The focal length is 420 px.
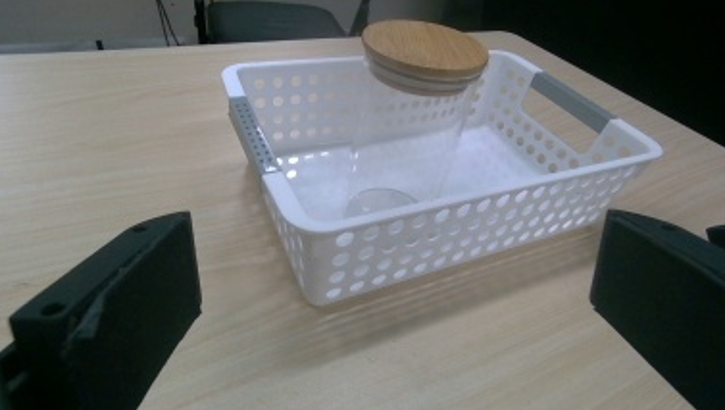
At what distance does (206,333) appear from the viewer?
0.709ft

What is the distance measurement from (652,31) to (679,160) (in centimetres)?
75.8

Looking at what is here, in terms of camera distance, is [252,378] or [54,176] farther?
[54,176]

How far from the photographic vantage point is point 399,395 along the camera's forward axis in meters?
0.208

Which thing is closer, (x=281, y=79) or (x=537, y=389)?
(x=537, y=389)

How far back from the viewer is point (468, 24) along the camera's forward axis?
161.6 cm

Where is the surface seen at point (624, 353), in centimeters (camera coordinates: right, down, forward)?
(15.2, 8.6, 24.5)

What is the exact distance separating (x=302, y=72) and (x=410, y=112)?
129 millimetres

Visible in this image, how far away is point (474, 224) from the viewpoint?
0.784 feet

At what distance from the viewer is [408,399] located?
0.681 ft

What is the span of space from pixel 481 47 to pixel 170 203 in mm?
222

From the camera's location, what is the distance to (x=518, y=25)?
54.99 inches

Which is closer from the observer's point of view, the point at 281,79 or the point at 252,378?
the point at 252,378

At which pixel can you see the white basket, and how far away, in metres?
(447,231), 0.232 metres

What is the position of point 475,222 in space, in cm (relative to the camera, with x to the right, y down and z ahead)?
(6.4, 1.0, 23.7)

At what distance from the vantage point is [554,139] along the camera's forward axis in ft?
1.156

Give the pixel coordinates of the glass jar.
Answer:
(406, 131)

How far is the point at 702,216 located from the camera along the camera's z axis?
1.192ft

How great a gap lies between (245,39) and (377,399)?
1.065m
